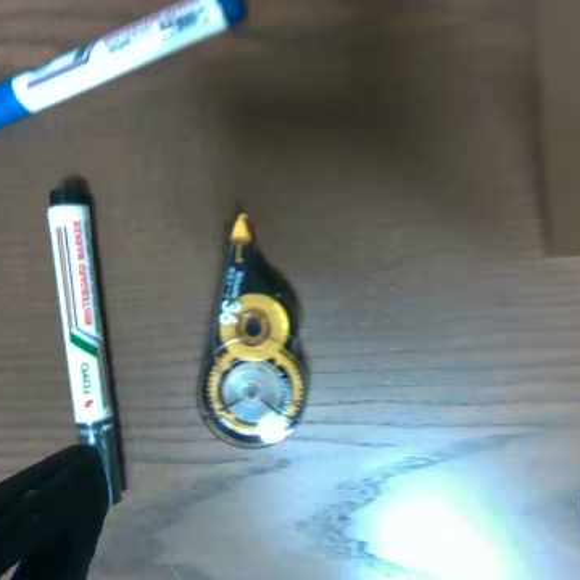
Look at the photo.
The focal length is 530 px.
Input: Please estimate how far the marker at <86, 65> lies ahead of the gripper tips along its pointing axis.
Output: 0.167 metres.
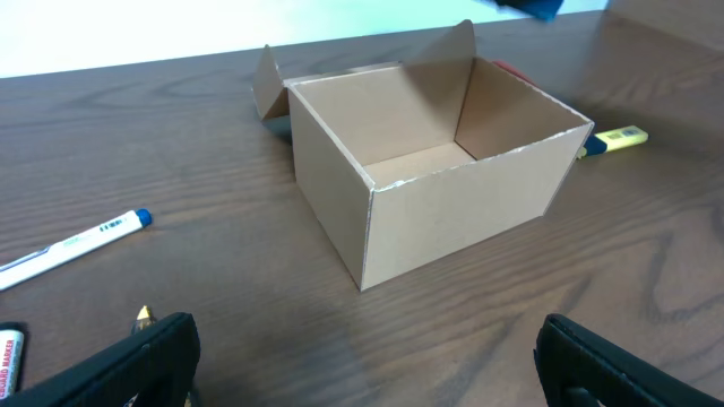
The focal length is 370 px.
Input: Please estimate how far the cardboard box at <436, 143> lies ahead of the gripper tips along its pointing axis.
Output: 0.324 metres.
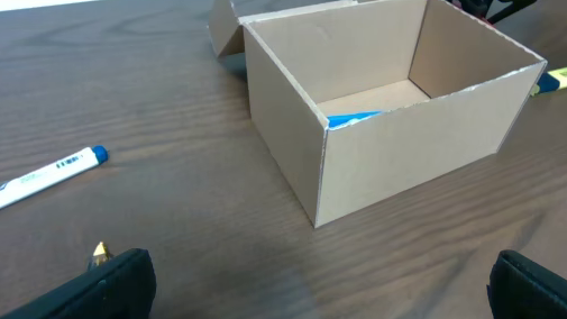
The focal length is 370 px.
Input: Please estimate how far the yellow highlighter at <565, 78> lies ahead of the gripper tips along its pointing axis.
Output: 0.334 metres.
